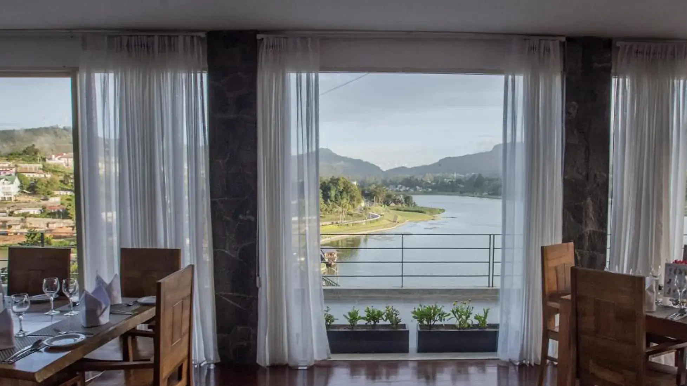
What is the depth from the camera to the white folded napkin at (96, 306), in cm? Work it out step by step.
Edge pixels: (96, 286), (96, 326)
Actual size across the view ≈ 19.1 cm
Size in pixels = 326 - 286 = 40 px
Focal length ≈ 490 px
Depth = focal length · actual size / size in pixels = 490 · 19.1 / 40 = 234.0 cm
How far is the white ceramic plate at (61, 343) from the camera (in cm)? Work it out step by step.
Edge pixels: (42, 345), (86, 337)
Actual size across the view ≈ 18.5 cm
Size in pixels = √((86 - 42)² + (345 - 337)²) = 45 px
Depth = focal length · actual size / size in pixels = 490 · 18.5 / 45 = 201.4 cm
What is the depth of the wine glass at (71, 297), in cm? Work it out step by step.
Edge pixels: (70, 278), (71, 316)
Actual size across the view ≈ 21.5 cm
Size in pixels = √((71 - 70)² + (316 - 278)²) = 38 px
Depth = focal length · actual size / size in pixels = 490 · 21.5 / 38 = 277.2 cm
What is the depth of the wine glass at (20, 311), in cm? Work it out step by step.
Edge pixels: (20, 293), (21, 336)
Actual size across the view ≈ 21.2 cm
Size in pixels = √((21 - 20)² + (336 - 293)²) = 43 px
Depth = focal length · actual size / size in pixels = 490 · 21.2 / 43 = 241.6 cm
